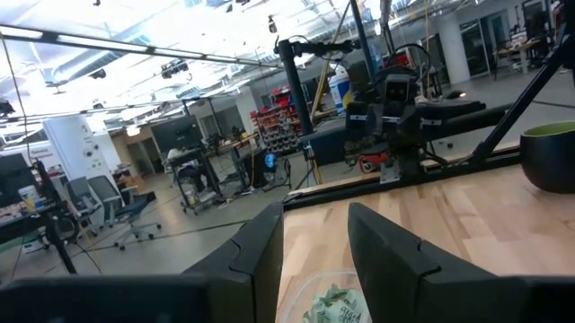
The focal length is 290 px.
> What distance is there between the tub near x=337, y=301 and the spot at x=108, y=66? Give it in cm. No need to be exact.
Approximately 588 centimetres.
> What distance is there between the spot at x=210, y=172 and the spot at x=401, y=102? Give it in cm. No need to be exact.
Approximately 426 centimetres.
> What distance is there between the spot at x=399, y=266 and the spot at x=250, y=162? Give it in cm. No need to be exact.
Approximately 455 centimetres.
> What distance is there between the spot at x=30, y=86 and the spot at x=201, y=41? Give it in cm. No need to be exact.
Approximately 266 centimetres.
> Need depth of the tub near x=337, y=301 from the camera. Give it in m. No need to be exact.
Approximately 0.36 metres.
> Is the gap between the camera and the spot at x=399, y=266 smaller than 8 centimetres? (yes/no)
Yes.
